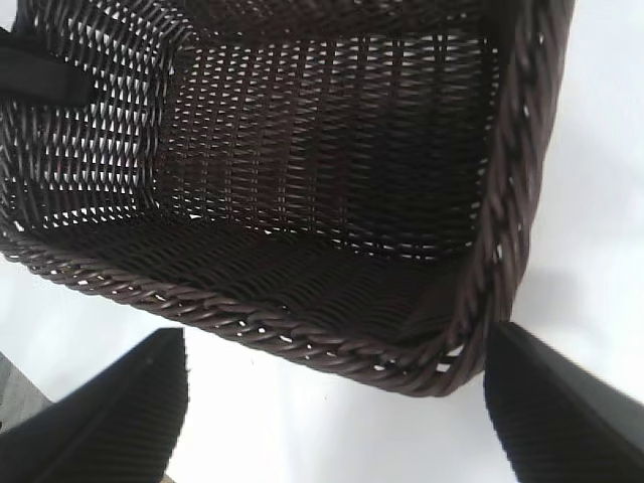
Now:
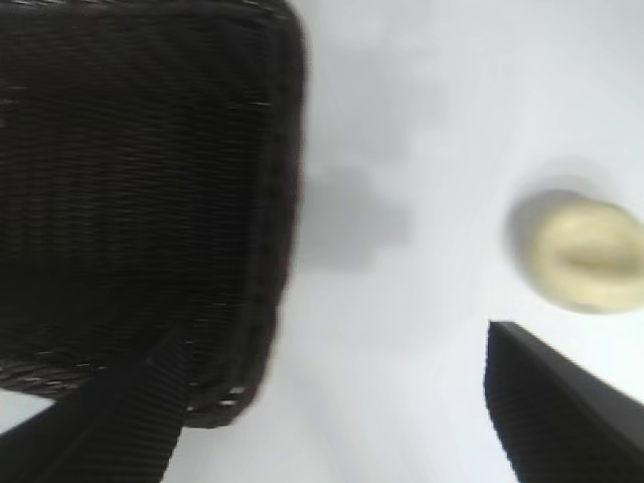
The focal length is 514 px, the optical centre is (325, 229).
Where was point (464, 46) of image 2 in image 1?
out of view
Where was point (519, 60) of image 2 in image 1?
out of view
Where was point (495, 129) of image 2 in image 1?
out of view
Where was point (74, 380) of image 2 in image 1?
[264, 329]
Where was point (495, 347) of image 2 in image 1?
on the gripper
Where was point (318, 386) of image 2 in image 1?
hidden
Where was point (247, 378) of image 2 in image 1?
[465, 356]
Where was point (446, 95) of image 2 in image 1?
out of view
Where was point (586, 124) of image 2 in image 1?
out of view
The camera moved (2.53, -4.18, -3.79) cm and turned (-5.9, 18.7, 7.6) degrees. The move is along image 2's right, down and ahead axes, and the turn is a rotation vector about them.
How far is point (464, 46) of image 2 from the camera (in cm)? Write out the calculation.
Match in image 1: out of view, so can't triangulate
Estimated depth ≈ 29.6 cm
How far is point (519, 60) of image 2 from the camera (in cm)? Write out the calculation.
Match in image 1: out of view, so can't triangulate
Estimated depth ≈ 29.1 cm
